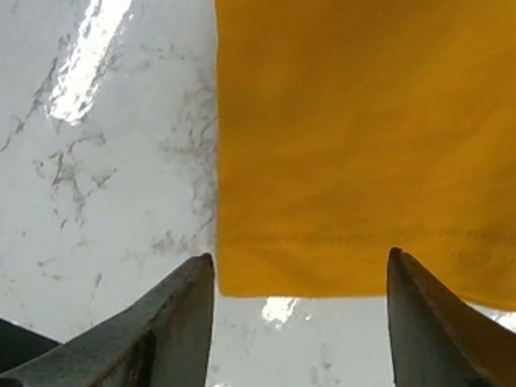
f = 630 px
What distance lies between the yellow cloth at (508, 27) and the tips of the gripper?
=> Around 87 millimetres to the yellow cloth.
